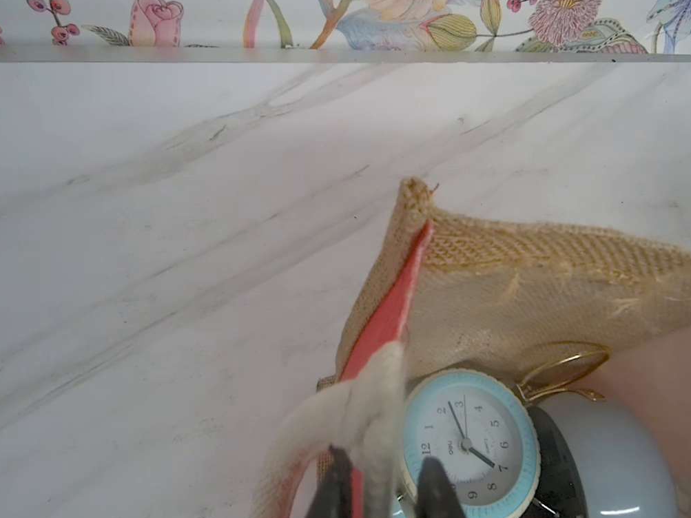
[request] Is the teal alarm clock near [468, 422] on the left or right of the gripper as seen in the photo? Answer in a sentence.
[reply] Relative to the end effector, the teal alarm clock near [468, 422] falls on the right.
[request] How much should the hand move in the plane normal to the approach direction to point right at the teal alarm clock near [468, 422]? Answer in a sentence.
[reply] Aligning the claw with the teal alarm clock near [468, 422] in the gripper's frame takes 4.5 cm to the right and 12.0 cm down.
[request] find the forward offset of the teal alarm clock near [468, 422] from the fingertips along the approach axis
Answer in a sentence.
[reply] Projected onto the approach axis, the distance from the fingertips to the teal alarm clock near [468, 422] comes to 12.1 cm.
